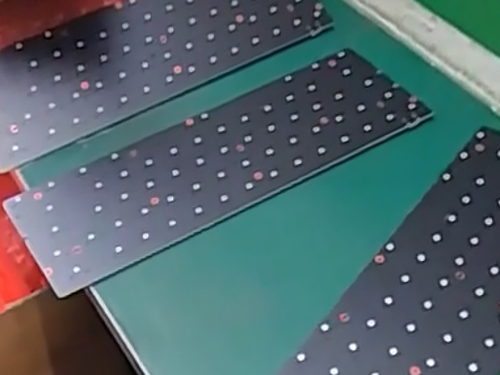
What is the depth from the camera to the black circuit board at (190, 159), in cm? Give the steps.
Edge pixels: (30, 250), (390, 78)
Physical size across the view: about 26.7 cm
Size in pixels = sqrt((390 - 30)^2 + (250 - 78)^2) = 399 px
Focal length: about 780 px
Depth = focal length * physical size / size in pixels = 780 * 26.7 / 399 = 52.2 cm
